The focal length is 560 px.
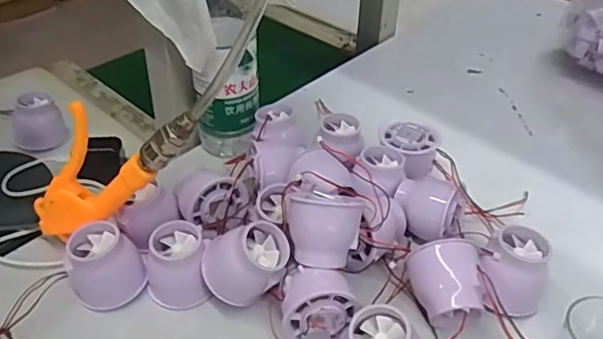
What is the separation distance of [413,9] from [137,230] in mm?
612

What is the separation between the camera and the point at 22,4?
2.534 metres

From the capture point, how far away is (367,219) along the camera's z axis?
0.432 m

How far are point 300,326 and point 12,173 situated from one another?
0.337 meters

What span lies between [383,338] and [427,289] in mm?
62

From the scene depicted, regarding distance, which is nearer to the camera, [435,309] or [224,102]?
[435,309]

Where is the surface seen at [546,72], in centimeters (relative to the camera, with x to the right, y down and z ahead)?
(31.0, -12.3, 70.7)

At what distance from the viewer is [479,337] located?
404mm

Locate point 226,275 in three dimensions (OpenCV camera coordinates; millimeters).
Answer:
(-57, 79, 418)

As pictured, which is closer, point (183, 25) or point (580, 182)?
point (183, 25)

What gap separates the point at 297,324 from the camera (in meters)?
0.401

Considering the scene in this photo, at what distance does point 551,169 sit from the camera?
57.6 cm

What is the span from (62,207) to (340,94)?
1.141 ft

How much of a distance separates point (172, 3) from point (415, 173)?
0.879 feet

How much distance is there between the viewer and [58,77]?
0.788m

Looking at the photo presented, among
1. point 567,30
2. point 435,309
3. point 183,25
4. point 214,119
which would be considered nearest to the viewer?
point 435,309

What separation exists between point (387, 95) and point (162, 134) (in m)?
0.346

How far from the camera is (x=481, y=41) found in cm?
78.7

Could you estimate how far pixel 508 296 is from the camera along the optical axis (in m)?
0.413

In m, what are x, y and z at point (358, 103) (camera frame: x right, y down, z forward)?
(0.067, -0.078, 0.660)

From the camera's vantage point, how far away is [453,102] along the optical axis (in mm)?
665

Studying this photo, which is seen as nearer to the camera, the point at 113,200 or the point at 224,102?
the point at 113,200

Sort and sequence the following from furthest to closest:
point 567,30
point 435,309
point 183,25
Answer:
point 567,30 → point 183,25 → point 435,309
